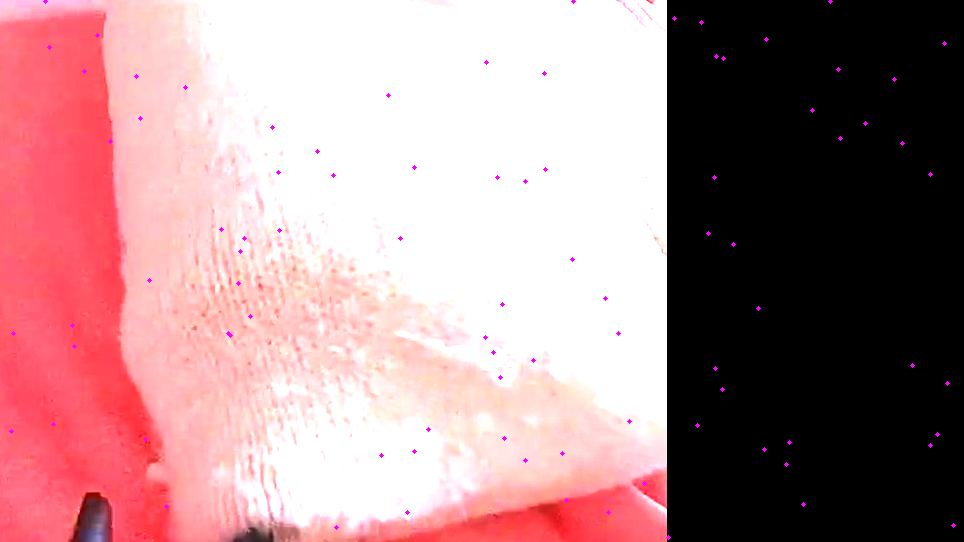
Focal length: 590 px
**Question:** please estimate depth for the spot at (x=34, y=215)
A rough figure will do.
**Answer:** 18 cm

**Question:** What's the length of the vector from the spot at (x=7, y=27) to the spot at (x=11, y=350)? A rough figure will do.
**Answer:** 20 cm

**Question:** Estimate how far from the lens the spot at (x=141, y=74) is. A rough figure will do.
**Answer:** 17 cm

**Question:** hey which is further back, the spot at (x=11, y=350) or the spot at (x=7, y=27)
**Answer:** the spot at (x=7, y=27)

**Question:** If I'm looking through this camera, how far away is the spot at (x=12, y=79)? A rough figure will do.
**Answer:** 22 cm

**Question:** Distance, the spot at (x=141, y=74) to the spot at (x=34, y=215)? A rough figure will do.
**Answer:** 6 cm

